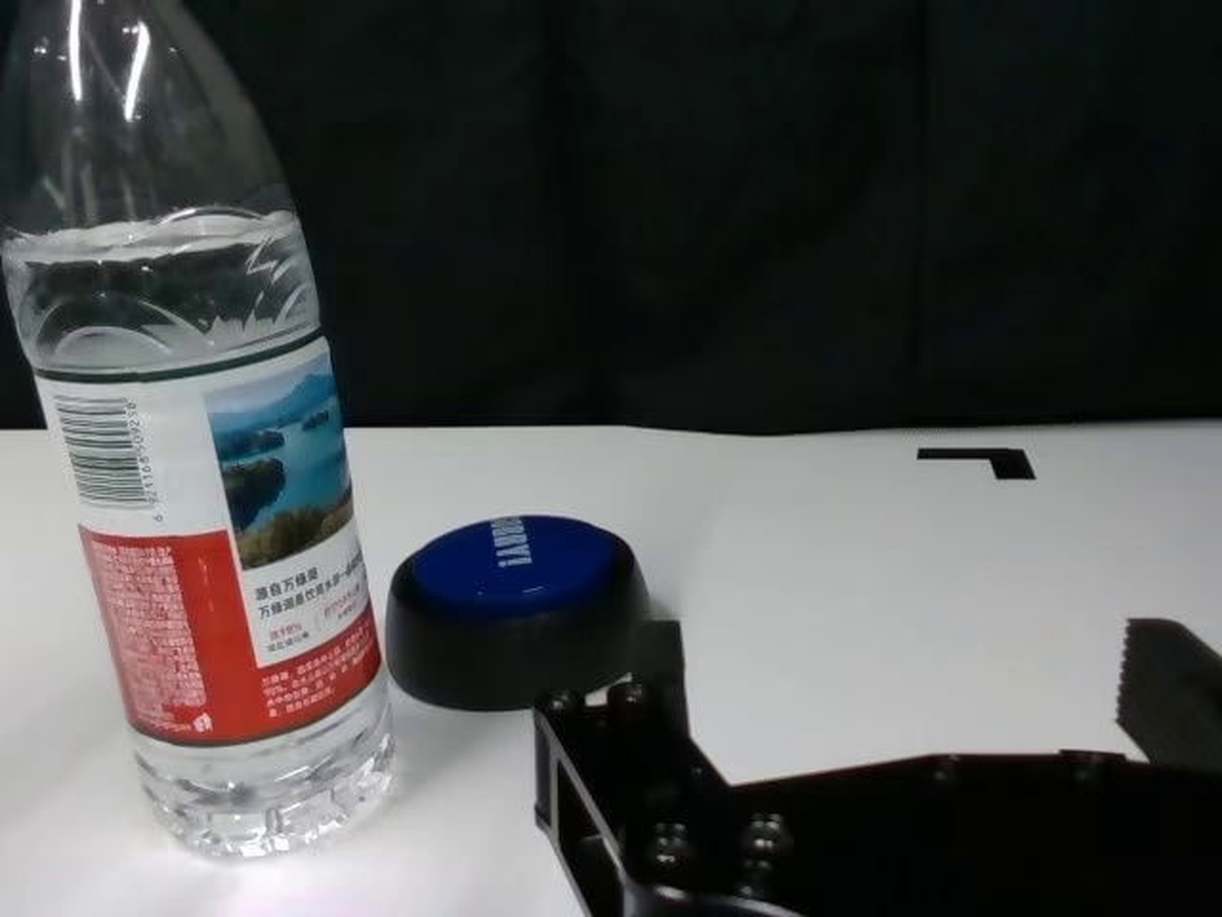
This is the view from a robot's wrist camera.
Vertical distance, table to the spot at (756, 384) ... 2.7 cm
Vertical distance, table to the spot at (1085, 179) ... 11.8 cm
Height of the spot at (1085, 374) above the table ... 2.7 cm
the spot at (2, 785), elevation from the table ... 0.0 cm
